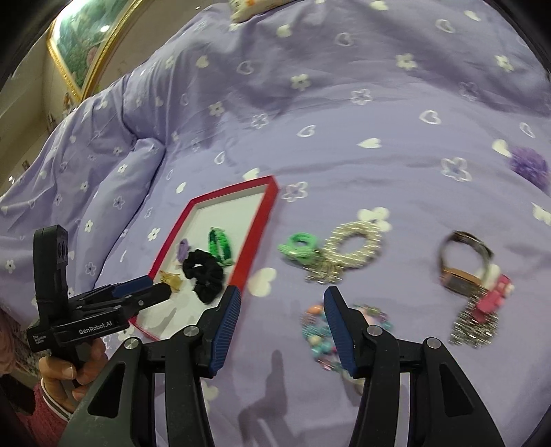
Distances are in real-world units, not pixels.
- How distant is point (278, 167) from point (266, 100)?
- Approximately 20.3 cm.
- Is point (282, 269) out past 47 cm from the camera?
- no
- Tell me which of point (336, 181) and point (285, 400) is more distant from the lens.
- Point (336, 181).
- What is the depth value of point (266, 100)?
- 43.2 cm or so.
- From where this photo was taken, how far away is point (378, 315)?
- 15.9 cm or so.
